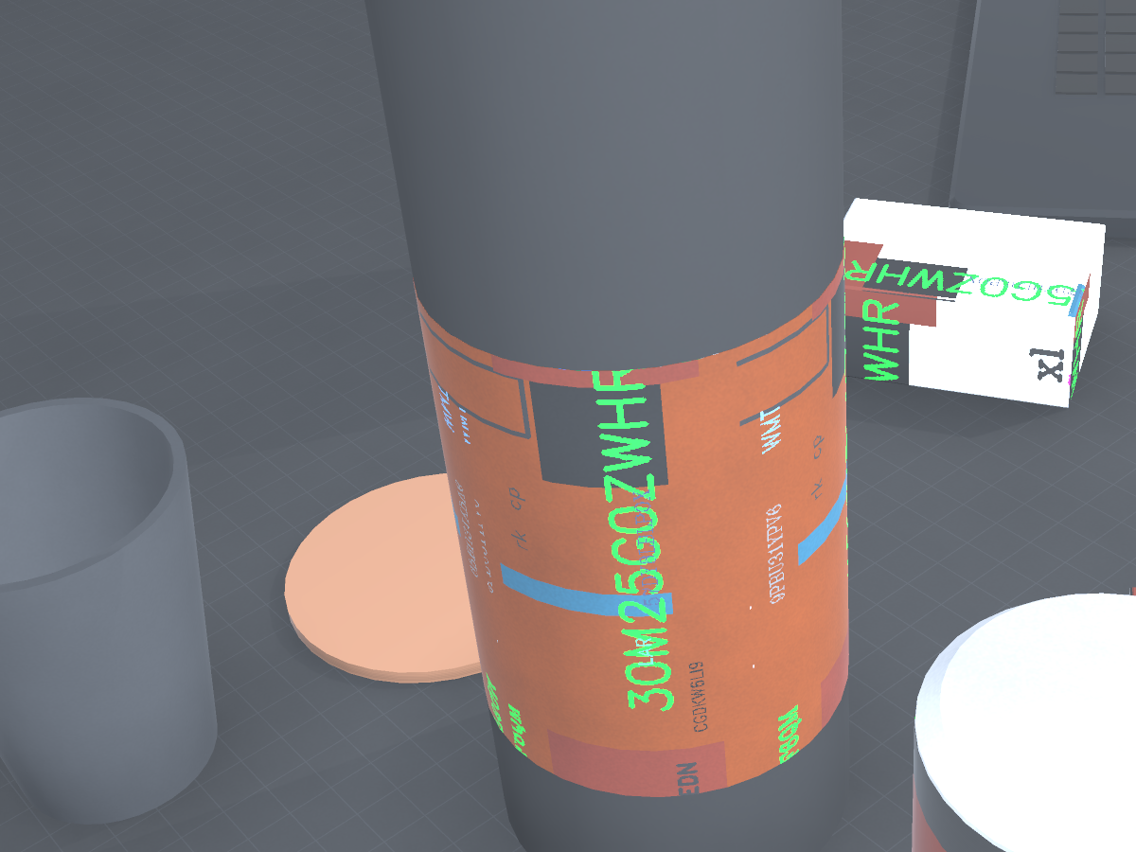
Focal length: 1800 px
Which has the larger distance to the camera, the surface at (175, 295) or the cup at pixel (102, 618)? surface at (175, 295)
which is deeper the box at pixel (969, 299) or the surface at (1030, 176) surface at (1030, 176)
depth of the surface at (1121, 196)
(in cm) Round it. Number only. 64
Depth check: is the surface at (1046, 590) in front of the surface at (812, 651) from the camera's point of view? no
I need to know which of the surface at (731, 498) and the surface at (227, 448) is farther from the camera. surface at (227, 448)
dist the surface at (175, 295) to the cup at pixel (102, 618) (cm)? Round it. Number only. 28
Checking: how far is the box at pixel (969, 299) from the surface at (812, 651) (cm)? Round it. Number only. 20
